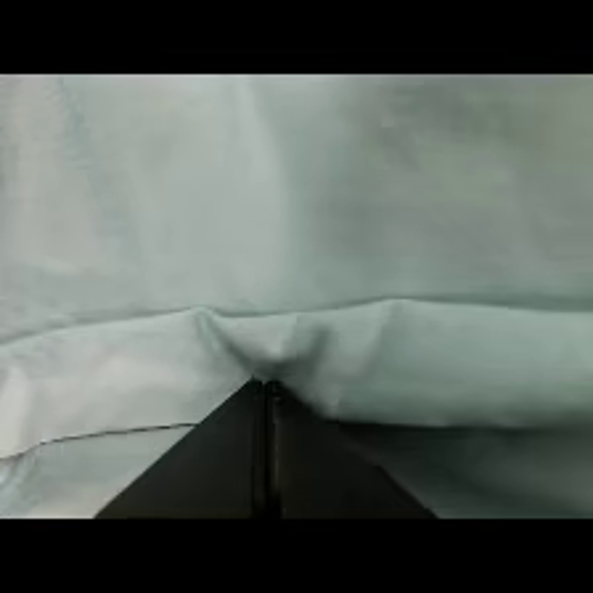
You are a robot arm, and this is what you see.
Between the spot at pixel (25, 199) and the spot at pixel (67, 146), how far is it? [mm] 17 millimetres
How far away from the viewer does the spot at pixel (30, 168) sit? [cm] 15.4 centimetres
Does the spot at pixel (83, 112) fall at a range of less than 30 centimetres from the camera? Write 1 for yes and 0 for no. 1
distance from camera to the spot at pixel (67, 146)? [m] 0.153 metres
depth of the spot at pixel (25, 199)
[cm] 15.4 centimetres
